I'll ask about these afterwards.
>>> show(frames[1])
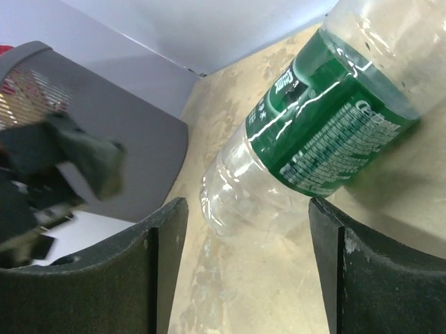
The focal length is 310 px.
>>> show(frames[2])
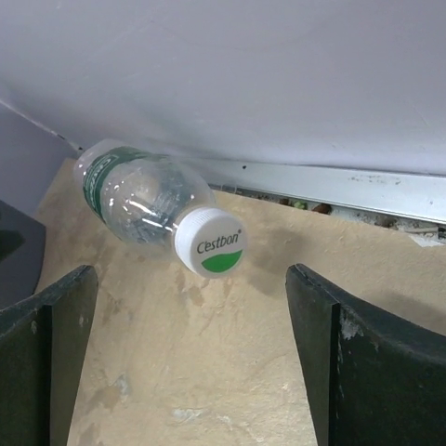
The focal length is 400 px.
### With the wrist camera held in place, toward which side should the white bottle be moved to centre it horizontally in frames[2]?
right

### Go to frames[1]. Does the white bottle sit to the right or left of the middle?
right

